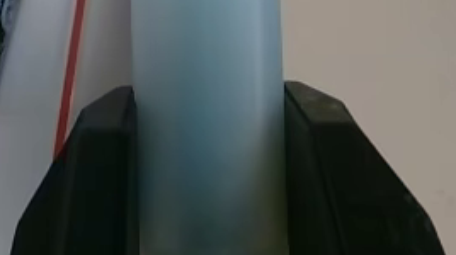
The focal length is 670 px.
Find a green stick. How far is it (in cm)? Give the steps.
Location: (205, 82)
Edges: (135, 101), (283, 93)
Span in the image = √((283 - 135)² + (101 - 93)²) = 148 px
True span ≈ 2.5 cm
Distance = focal length · true span / span in the image = 670 · 2.5 / 148 = 11.3 cm
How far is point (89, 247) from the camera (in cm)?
8.3
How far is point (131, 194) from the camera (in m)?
0.100
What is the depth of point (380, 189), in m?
0.090
